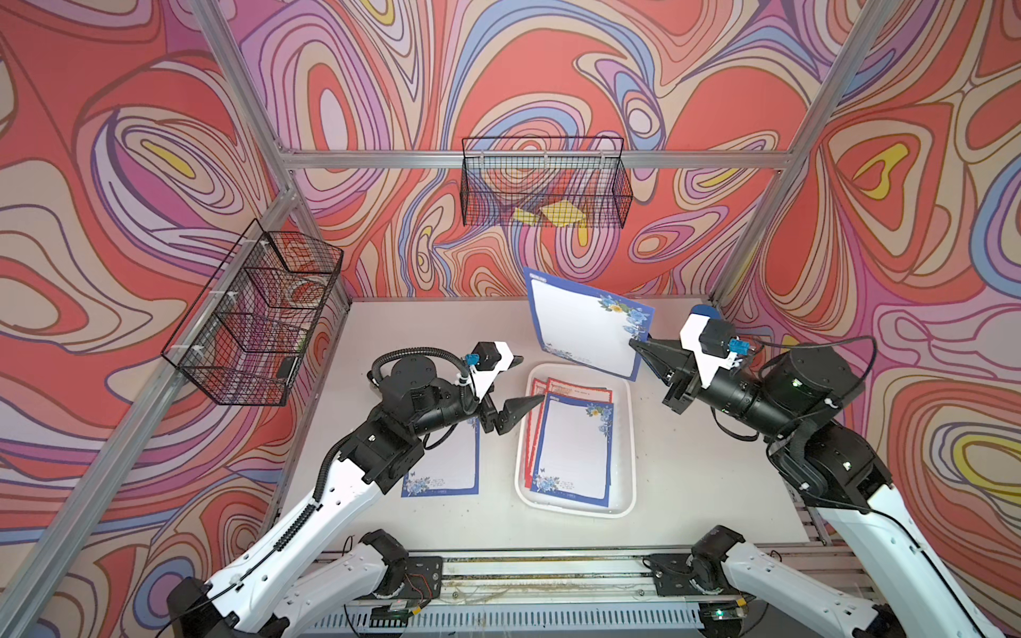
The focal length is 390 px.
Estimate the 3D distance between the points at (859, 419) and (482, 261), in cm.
94.5
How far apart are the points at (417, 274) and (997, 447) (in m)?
1.218
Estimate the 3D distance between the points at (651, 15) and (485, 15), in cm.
31.6
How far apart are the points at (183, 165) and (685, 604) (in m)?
1.184
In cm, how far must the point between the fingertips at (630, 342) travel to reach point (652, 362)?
3.9
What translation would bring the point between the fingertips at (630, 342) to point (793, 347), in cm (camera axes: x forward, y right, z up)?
-12.9, 13.1, -0.3
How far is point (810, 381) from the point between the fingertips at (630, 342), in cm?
20.4
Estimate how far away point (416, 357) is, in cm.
51.4
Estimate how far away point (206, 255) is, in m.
0.710
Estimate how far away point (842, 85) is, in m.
0.783
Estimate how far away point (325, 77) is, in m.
0.798
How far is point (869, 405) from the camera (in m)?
0.732
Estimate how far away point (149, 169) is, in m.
0.598
